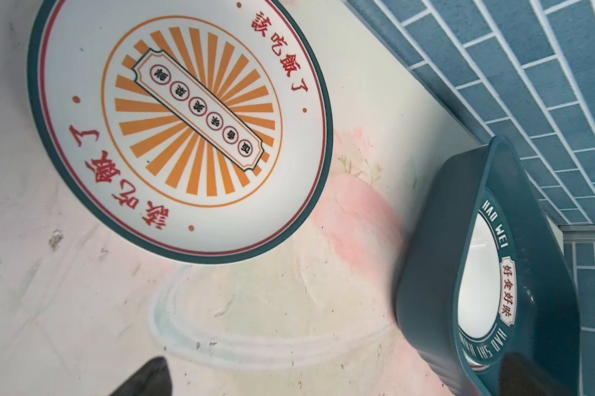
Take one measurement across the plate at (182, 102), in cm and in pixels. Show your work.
Real span ≈ 17.6 cm
Edges: (81, 200), (278, 3)
Span in the image = sqrt((278 - 81)^2 + (200 - 3)^2) = 279 px
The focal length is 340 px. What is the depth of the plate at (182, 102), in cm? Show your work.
Depth = focal length * real span / span in the image = 340 * 17.6 / 279 = 21.4 cm
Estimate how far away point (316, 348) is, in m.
0.257
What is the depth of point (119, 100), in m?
0.185
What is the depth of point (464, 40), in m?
0.375
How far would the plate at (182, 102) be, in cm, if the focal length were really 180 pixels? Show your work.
Depth = focal length * real span / span in the image = 180 * 17.6 / 279 = 11.4 cm
